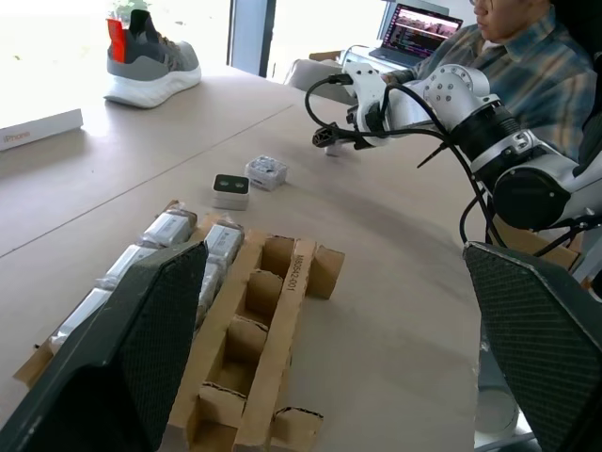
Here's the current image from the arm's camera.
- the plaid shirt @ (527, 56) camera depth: 0.94 m.
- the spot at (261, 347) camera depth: 0.23 m.
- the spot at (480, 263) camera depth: 0.09 m.
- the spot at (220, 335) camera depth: 0.23 m.
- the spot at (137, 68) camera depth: 0.52 m.
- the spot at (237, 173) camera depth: 0.47 m.
